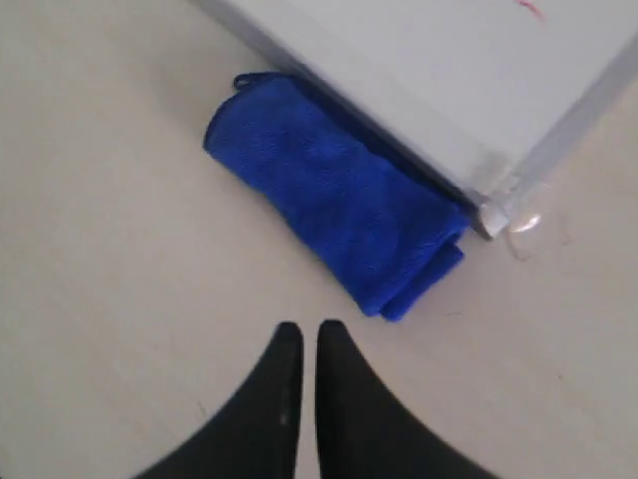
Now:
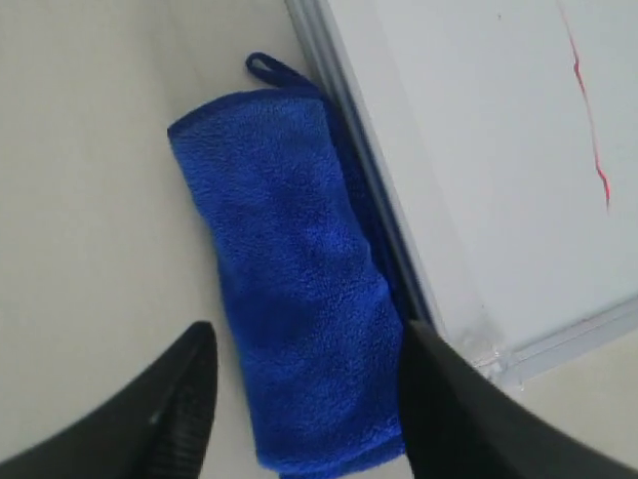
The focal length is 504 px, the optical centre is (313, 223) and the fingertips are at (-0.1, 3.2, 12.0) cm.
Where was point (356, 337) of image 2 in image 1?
[377, 200]
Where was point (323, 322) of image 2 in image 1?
[348, 200]
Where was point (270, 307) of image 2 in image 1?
[314, 210]
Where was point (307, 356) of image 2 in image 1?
[350, 225]
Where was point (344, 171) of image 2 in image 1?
[322, 109]
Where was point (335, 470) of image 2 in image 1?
[411, 285]
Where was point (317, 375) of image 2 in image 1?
[362, 233]
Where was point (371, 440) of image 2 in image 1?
[423, 254]
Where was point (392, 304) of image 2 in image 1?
[399, 172]
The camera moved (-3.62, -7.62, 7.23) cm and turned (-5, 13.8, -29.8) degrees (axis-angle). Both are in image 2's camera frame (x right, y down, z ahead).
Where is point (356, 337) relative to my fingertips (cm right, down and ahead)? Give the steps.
Same point in image 1: (377, 200)
Lens distortion: small
Without the rotation = (377, 200) rotated by (5, -13.8, 29.8) degrees = (275, 162)
Shift in y = 162 - 337 = -175 px
Pixels from centre = 162 - 223 = -61 px
Depth = (focal length · move down - pixels from centre · move ahead) / shift = (504 · (-7.62) - (-61) · 7.23) / (-175) = (-3840.48 - (-441.03)) / (-175) = -3399.45 / (-175) = 19.4 cm
Right of the camera = (x - centre x) · depth / focal length = (356 - 313) · 19.4 / 504 = 1.7 cm
Down from the camera = (y - centre y) · depth / focal length = (337 - 223) · 19.4 / 504 = 4.4 cm
From the fingertips = (right, down, depth) - fingertips = (1.7, 4.4, 19.4) - (-0.1, 3.2, 12.0) = (1.8, 1.2, 7.4) cm
Between the fingers? no
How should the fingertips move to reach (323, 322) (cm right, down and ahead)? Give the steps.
Same point in image 1: (348, 200)
Lens distortion: small
Without the rotation = (348, 200) rotated by (5, -13.8, 29.8) degrees = (249, 147)
Shift in y = 147 - 322 = -175 px
Pixels from centre = 147 - 223 = -76 px
Depth = (focal length · move down - pixels from centre · move ahead) / shift = (504 · (-7.62) - (-76) · 7.23) / (-175) = (-3840.48 - (-549.48)) / (-175) = -3291 / (-175) = 18.8 cm
Right of the camera = (x - centre x) · depth / focal length = (323 - 313) · 18.8 / 504 = 0.4 cm
Down from the camera = (y - centre y) · depth / focal length = (322 - 223) · 18.8 / 504 = 3.7 cm
From the fingertips = (right, down, depth) - fingertips = (0.4, 3.7, 18.8) - (-0.1, 3.2, 12.0) = (0.5, 0.5, 6.8) cm
Between the fingers? no
